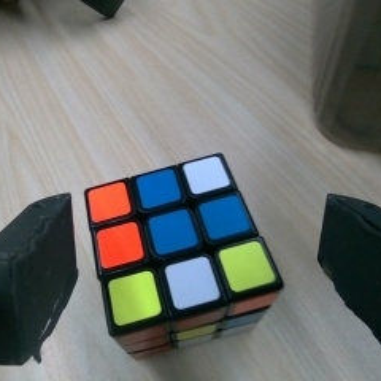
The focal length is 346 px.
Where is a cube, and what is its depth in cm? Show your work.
Position in the image: (184, 245)
Endpoints: (99, 277), (260, 235)
Size in pixels = √((260 - 99)² + (277 - 235)²) = 166 px
True size ≈ 5.5 cm
Depth = focal length · true size / size in pixels = 346 · 5.5 / 166 = 11.5 cm
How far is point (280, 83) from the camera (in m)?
0.237
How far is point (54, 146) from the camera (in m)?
0.221
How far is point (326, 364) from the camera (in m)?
0.143
